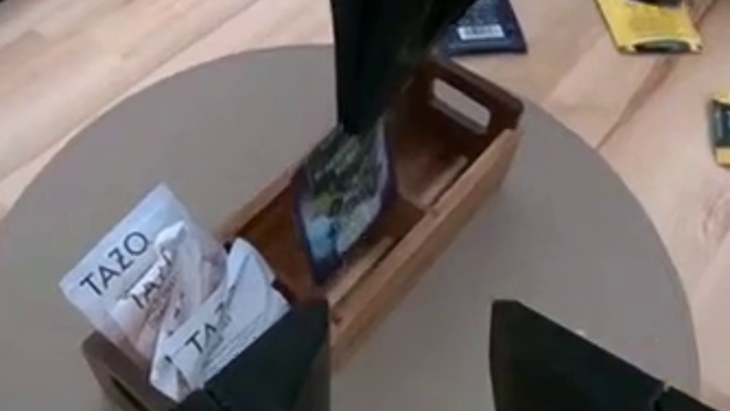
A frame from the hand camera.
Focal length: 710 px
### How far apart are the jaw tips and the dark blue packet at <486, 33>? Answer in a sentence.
From the end effector fingertips to the dark blue packet at <486, 33> it is 42.9 centimeters.

